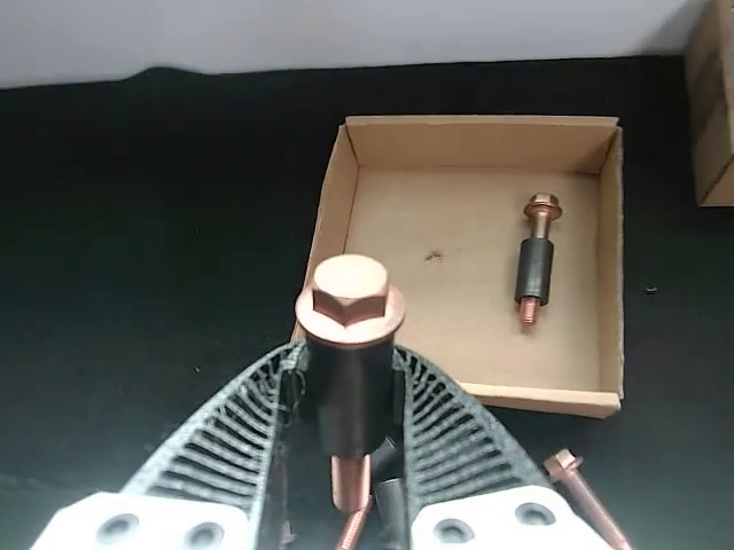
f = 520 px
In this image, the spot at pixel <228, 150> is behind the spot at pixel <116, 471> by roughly 8.5 centimeters.
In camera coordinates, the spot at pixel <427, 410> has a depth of 10.4 centimeters.
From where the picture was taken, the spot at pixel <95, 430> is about 34.0 centimeters away.
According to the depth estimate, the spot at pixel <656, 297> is 28.0 centimeters from the camera.
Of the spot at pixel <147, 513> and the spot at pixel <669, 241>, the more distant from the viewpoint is the spot at pixel <669, 241>.
